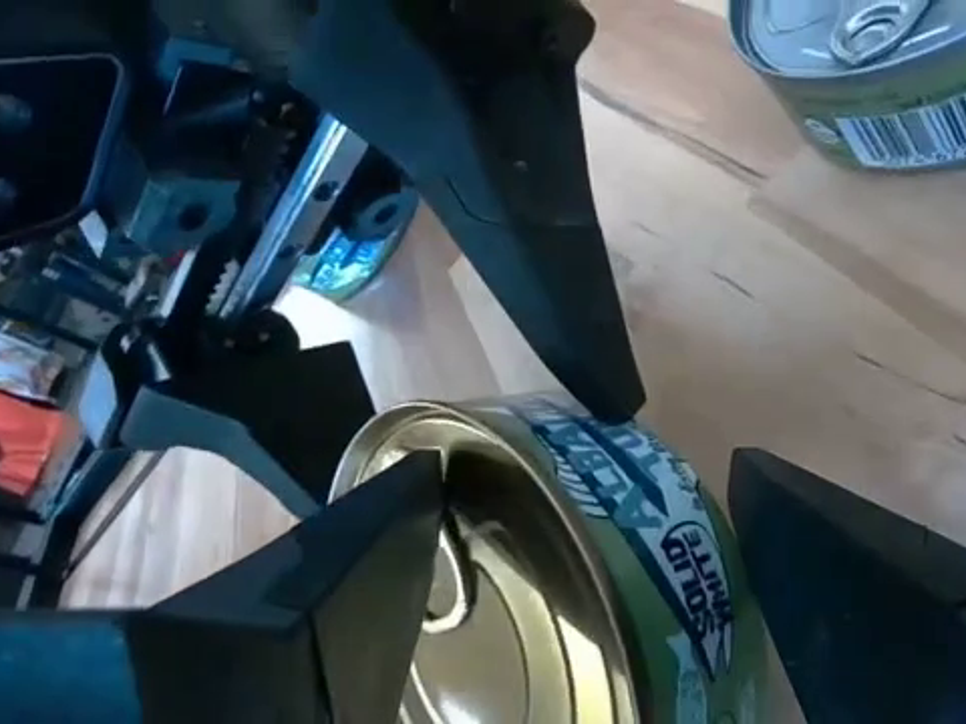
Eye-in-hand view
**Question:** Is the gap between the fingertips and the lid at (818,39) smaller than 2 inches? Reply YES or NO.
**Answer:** NO

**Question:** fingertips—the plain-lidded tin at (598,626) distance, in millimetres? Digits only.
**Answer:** 29

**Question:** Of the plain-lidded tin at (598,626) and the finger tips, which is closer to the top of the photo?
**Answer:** the finger tips

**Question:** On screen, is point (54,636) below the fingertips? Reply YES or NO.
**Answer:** YES

